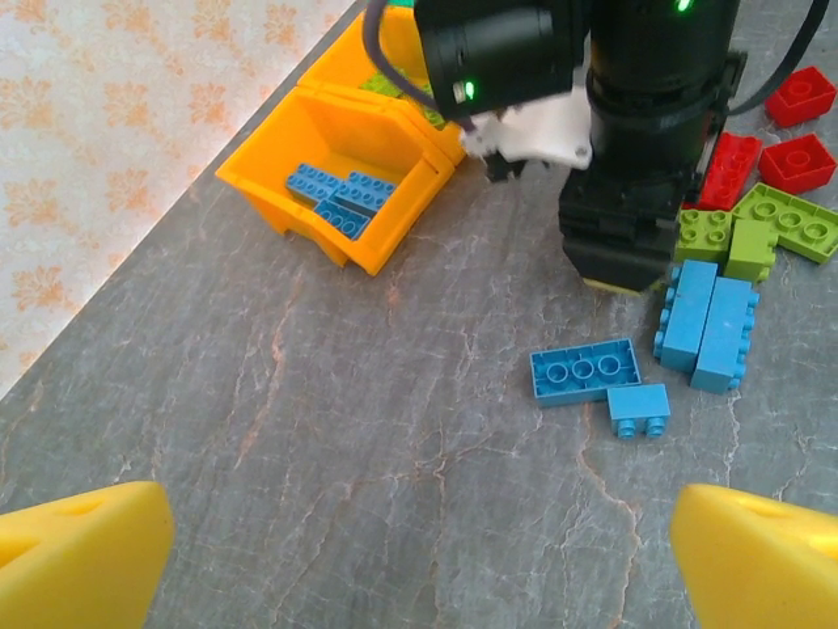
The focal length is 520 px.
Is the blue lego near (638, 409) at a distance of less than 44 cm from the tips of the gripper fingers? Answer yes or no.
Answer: yes
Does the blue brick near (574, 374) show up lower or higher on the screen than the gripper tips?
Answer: Higher.
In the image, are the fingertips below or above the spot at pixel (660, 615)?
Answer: Above.
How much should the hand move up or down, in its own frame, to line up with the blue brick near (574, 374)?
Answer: Down: 10.4 cm.
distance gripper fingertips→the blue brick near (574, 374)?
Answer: 25.5 cm.
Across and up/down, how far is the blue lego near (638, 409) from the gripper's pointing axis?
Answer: Right: 12.6 cm, then down: 10.5 cm.
